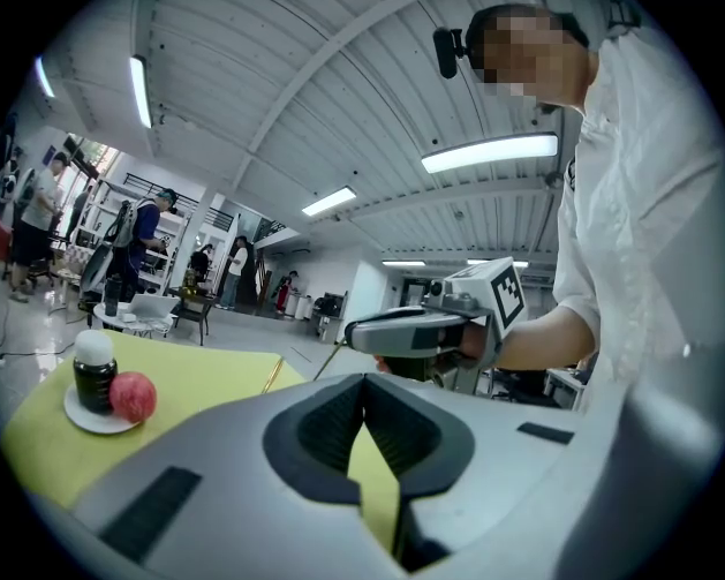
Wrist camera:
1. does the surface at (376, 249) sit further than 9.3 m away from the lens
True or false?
false
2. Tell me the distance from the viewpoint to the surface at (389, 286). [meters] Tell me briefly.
About 4.55 m from the camera.
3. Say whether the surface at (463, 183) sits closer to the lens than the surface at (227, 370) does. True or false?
false
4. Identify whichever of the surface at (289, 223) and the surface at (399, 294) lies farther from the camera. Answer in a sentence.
It's the surface at (399, 294).
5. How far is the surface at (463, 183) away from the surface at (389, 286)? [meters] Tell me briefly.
Approximately 3.10 m.
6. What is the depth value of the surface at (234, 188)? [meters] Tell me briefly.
About 2.55 m.
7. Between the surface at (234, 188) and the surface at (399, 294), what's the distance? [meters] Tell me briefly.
Looks like 4.54 m.
